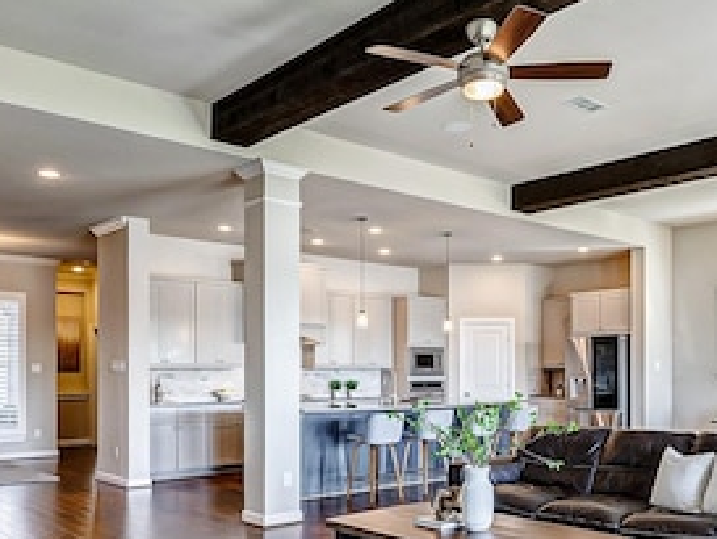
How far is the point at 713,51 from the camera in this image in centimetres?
464

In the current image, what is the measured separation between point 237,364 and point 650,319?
16.9ft

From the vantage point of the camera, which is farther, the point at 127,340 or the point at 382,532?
the point at 127,340

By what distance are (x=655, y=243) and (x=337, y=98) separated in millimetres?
6270

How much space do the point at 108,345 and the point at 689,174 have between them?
20.3ft

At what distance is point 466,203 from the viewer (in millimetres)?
7735

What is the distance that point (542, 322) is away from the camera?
11331mm

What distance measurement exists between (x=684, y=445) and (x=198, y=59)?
3807mm

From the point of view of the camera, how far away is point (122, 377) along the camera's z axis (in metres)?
8.42

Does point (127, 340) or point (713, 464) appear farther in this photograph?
point (127, 340)

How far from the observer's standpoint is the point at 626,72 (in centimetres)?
500

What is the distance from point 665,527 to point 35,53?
457 cm

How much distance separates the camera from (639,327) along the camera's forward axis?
31.1 feet

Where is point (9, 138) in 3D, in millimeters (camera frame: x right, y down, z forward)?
(-2321, -841, 5688)

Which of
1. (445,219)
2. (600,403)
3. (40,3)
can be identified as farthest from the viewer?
(600,403)

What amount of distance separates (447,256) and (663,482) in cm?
666

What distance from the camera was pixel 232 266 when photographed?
32.7 ft

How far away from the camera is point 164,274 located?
929cm

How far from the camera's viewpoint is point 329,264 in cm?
1102

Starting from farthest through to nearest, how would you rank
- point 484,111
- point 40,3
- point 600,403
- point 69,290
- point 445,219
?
point 69,290, point 600,403, point 445,219, point 484,111, point 40,3

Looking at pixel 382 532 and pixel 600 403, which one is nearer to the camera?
pixel 382 532

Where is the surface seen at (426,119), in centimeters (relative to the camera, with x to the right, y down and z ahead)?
(53, -109, 601)

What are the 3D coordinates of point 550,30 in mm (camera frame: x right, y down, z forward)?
(1056, -1271, 4367)
